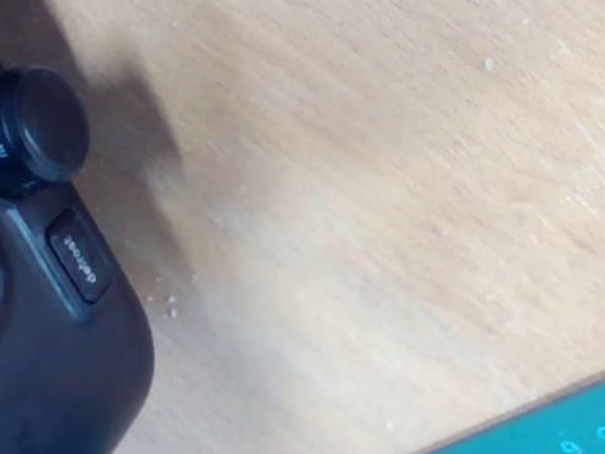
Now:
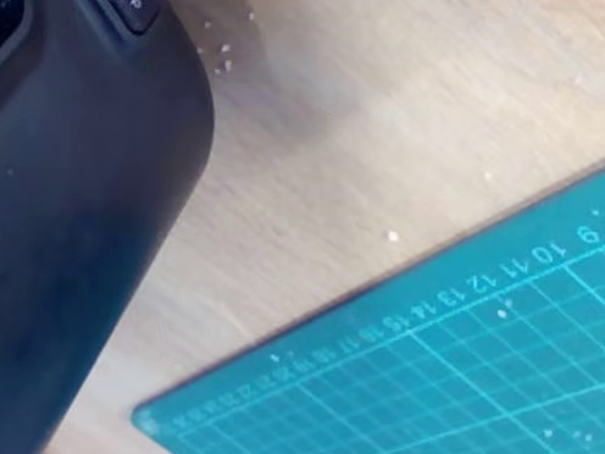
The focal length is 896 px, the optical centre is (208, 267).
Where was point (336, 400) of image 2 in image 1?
out of view
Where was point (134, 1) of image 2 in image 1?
[89, 277]
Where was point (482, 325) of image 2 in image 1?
out of view
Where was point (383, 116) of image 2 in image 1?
[301, 367]
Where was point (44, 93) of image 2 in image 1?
[6, 356]
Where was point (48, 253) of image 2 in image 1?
out of view
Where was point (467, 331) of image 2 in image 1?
out of view
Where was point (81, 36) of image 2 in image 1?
[43, 306]
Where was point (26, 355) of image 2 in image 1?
out of view
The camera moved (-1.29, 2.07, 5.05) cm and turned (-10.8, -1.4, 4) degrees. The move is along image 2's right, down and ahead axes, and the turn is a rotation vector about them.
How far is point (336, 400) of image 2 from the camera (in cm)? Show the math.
Match in image 1: out of view, so can't triangulate
Depth by eye ≈ 42.9 cm
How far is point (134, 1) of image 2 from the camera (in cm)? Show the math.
Match in image 1: (89, 277)
Lens distortion: small
Without the rotation = (89, 277) rotated by (10.8, 1.4, -4) degrees = (105, 114)
Parallax in y = 114 - 1 = 113 px
Pixels from centre = 114 - 267 = -153 px
Depth = (focal length · move down - pixels from centre · move ahead) / parallax = (896 · 2.07 - (-153) · 5.05) / 113 = (1854.72 - (-772.65)) / 113 = 2627.37 / 113 = 23.3 cm
